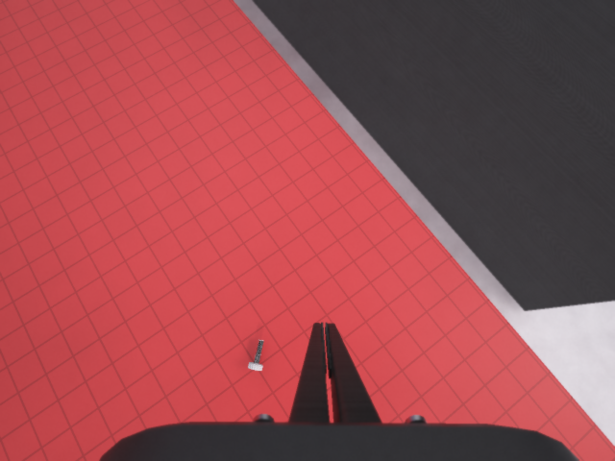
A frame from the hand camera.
Prompt: Point (107, 414) is it farther from camera than point (421, 209)? Yes or no?
Response: no

Prompt: So how far away from us is the bolt at (257, 359) in this picture, in cm?
Response: 23.2

Prompt: Looking at this photo, is point (81, 325) farther from the camera than point (550, 16)? Yes or no?
Response: no

Prompt: Compute the depth of point (248, 174) in camera coordinates. Report lengths in cm.
Response: 27.9

Prompt: For this image, is point (243, 200) less than 10 centimetres away from the camera? Yes or no?
Response: no

